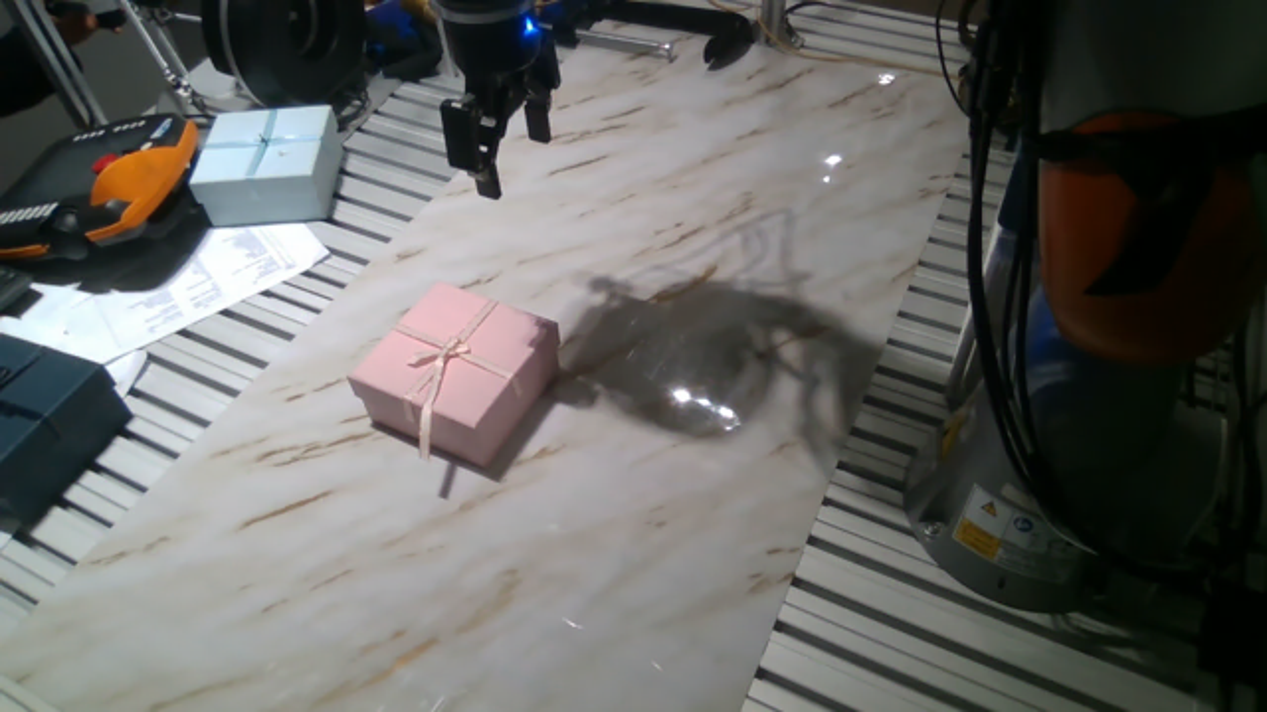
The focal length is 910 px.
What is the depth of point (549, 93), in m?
0.829
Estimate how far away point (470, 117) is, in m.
0.727
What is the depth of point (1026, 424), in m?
0.674
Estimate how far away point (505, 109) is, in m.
0.762
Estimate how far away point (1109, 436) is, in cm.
65.1
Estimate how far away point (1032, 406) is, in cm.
67.3
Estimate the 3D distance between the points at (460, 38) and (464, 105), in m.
0.051
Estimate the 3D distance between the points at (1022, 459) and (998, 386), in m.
0.057
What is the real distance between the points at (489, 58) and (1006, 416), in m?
0.484
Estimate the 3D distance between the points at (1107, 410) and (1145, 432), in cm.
3.0
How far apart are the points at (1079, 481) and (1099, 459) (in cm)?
2.4
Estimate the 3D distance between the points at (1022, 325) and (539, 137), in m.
0.459
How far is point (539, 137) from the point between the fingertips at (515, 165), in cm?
4.3
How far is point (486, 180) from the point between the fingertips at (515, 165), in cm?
6.0
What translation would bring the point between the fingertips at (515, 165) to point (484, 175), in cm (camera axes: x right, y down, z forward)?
-2.0, 2.0, -5.7
